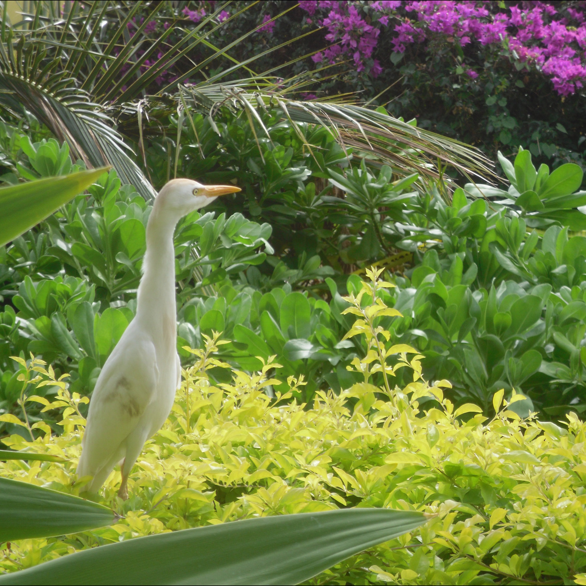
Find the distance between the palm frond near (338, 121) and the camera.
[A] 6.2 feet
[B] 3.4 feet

[A] 6.2 feet

